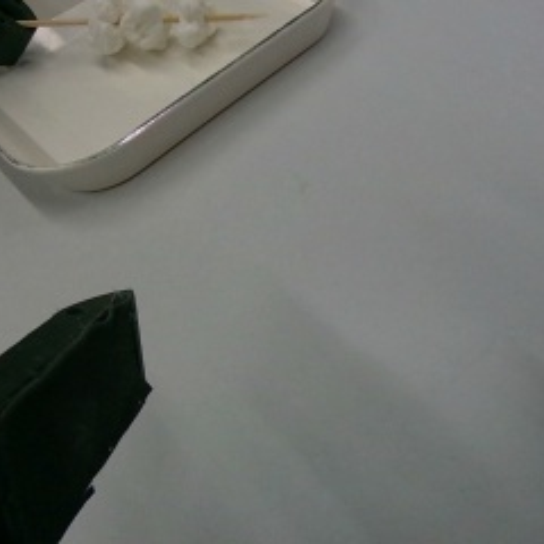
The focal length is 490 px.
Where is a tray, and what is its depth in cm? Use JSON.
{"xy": [73, 116], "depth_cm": 20.0}
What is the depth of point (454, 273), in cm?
13.4
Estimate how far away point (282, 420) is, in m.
0.119
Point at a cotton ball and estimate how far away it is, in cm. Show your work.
Location: (143, 23)
Edges: (121, 24), (164, 24)
Size in pixels = 164 − 121 = 43 px
Actual size ≈ 1.9 cm
Depth = focal length × actual size / size in pixels = 490 × 1.9 / 43 = 21.7 cm
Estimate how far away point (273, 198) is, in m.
0.161
